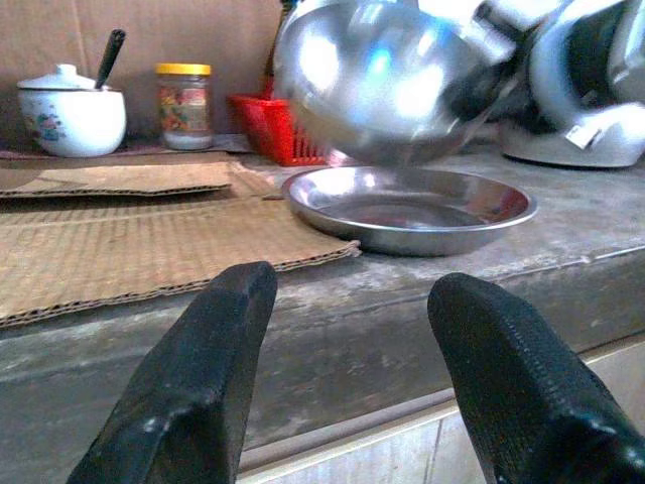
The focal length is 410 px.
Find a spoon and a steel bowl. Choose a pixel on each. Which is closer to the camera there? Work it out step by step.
Spoon: pixel (117, 35), depth ≈ 44.5 cm
Steel bowl: pixel (401, 211), depth ≈ 33.8 cm
Comparison: 33.8 < 44.5
Closer to the camera: steel bowl
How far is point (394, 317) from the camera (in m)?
0.212
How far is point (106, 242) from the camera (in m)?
0.257
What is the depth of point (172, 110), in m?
0.557
